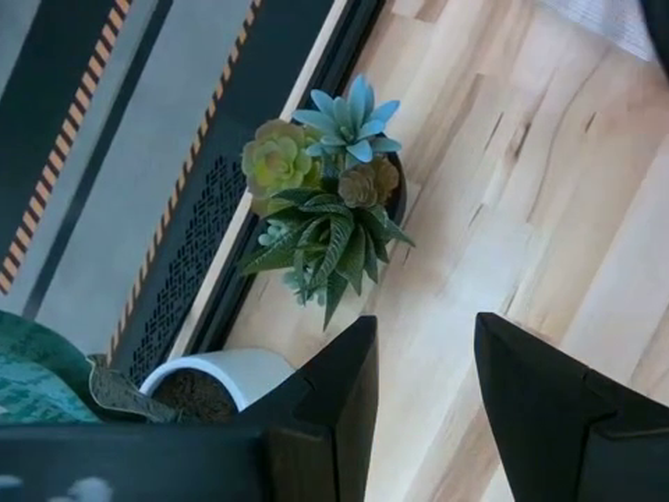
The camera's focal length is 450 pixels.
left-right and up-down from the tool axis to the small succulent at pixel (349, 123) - left: 3.0 cm / up: 3.9 cm
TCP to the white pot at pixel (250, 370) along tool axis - 16.6 cm
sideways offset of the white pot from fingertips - left: 10.2 cm
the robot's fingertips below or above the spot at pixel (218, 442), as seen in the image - above
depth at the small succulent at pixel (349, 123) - 25.5 cm
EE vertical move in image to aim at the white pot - down
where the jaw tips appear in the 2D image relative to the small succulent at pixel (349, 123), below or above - below
